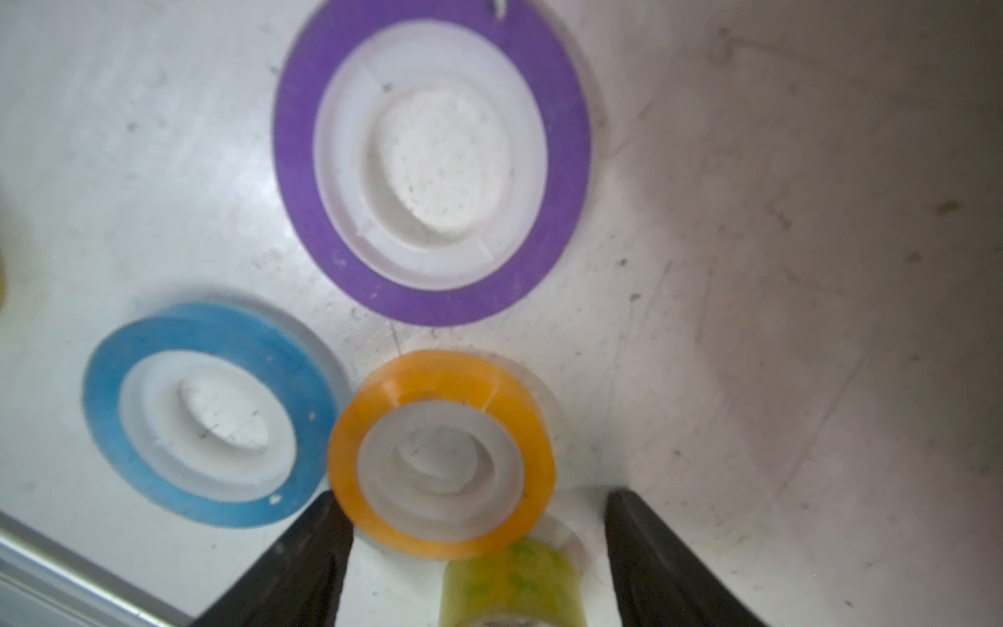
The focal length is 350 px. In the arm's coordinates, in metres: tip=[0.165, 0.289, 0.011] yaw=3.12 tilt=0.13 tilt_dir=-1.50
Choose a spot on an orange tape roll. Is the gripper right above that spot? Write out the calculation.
Orange tape roll: at (440, 455)
Spot straight below the gripper: (488, 513)
Gap right in the image ≈ -0.013 m
Gap up in the image ≈ 0.014 m
Image right, in the arm's axes = (cos(yaw), sin(yaw)) = (cos(3.12), sin(3.12)) = (-1.000, 0.022)
Image up, in the arm's axes = (-sin(yaw), cos(yaw)) = (-0.022, -1.000)
Move = gap right × image right + gap up × image up = -0.013 × (-1.000, 0.022) + 0.014 × (-0.022, -1.000) = (0.013, -0.014) m
Goal = tip + move = (0.165, 0.289) + (0.013, -0.014) = (0.178, 0.275) m
Length of the move = √(0.013² + (-0.014)²) = 0.019 m
Lined up (within 0.02 m)? 0.019 < 0.02, so yes
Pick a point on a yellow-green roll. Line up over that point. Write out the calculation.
Yellow-green roll: at (510, 583)
Spot straight below the gripper: (488, 513)
Gap right in the image ≈ 0.006 m
Gap up in the image ≈ -0.012 m
Image right, in the arm's axes = (cos(yaw), sin(yaw)) = (cos(3.12), sin(3.12)) = (-1.000, 0.022)
Image up, in the arm's axes = (-sin(yaw), cos(yaw)) = (-0.022, -1.000)
Move = gap right × image right + gap up × image up = 0.006 × (-1.000, 0.022) + (-0.012) × (-0.022, -1.000) = (-0.006, 0.012) m
Goal = tip + move = (0.165, 0.289) + (-0.006, 0.012) = (0.159, 0.301) m
Length of the move = √((-0.006)² + 0.012²) = 0.013 m
Lined up already (within 0.02 m)? 0.013 < 0.02, so yes
